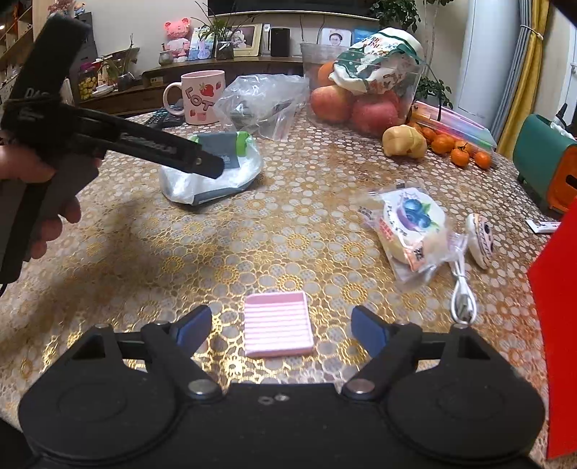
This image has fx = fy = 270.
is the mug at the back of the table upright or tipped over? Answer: upright
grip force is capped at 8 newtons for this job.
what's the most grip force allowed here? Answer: 8 newtons
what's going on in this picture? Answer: two black grippers, one held by a hand at the left, are over a patterned table scattered with fruit, plastic packs, a mug and other small things.
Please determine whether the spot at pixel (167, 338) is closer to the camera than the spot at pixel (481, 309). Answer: Yes.
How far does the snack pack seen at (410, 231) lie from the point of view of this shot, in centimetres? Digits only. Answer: 19.1
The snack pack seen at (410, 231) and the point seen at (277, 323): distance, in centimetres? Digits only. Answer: 12.1
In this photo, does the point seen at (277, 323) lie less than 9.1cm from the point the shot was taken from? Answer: No.
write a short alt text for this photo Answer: a black gripper reaches toward a small pink square on a table with a floral cloth.
